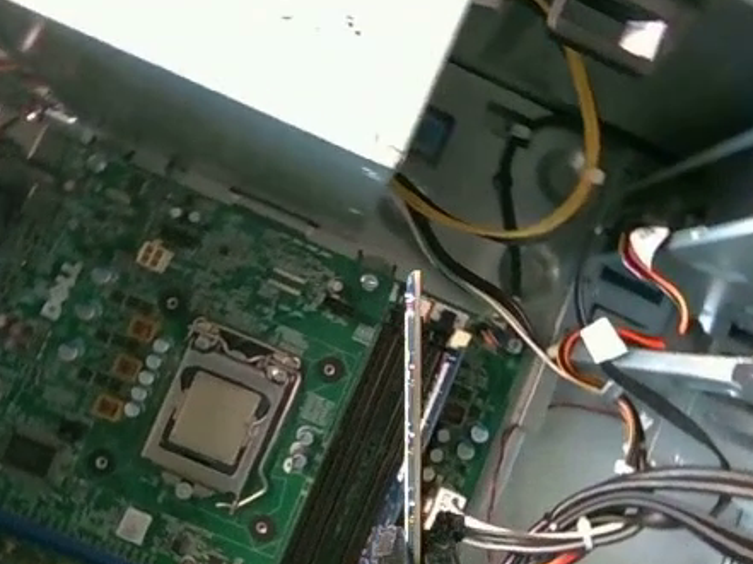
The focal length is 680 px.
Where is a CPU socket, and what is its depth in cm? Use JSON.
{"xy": [233, 388], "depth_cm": 29.5}
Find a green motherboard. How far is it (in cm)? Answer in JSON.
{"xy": [62, 505], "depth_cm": 29.0}
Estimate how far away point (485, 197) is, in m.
0.328
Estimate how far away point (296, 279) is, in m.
0.306
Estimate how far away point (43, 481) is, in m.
0.290
